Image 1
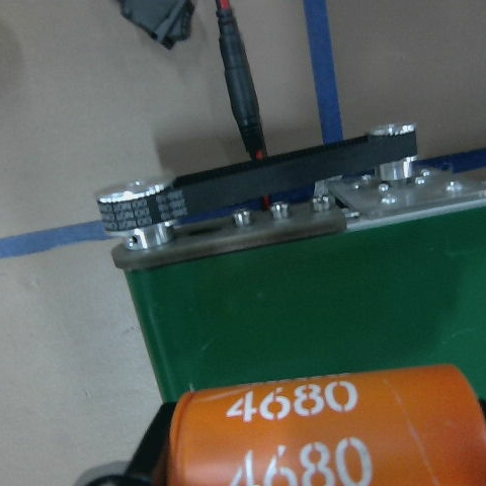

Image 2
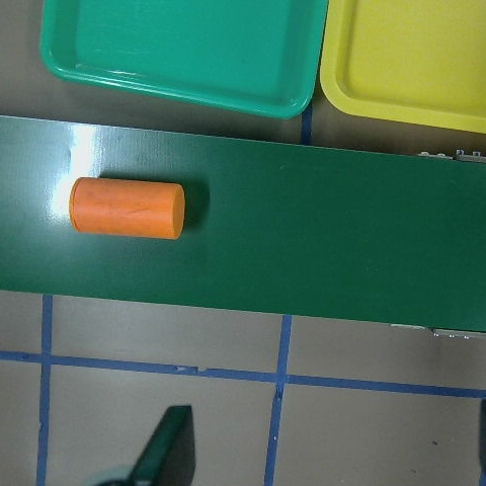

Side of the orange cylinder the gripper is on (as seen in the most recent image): right
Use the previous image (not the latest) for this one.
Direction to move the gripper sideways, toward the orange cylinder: right.
